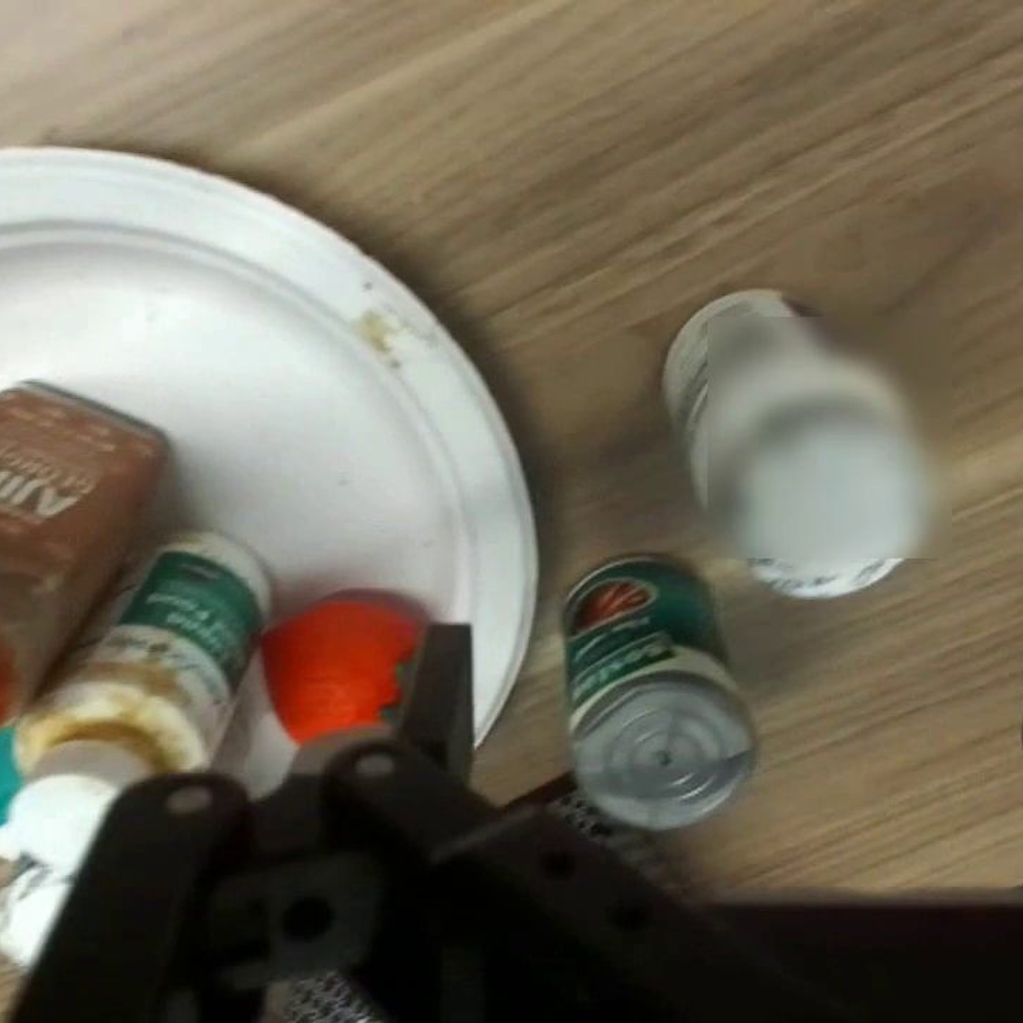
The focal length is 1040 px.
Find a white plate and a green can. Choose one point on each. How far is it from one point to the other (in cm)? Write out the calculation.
White plate: pixel (311, 455), depth ≈ 28.3 cm
Green can: pixel (640, 640), depth ≈ 26.5 cm
Gap in the image plane ≈ 10.0 cm
Depth gap = 28.3 - 26.5 = 1.8 cm
Straight-line distance = √(gap in the image plane² + depth gap²) = √(10.0² + 1.8²) = 10.2 cm
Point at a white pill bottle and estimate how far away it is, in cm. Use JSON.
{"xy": [810, 469], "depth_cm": 20.0}
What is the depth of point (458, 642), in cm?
14.8
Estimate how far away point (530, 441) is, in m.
0.286
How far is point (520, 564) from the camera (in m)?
0.282
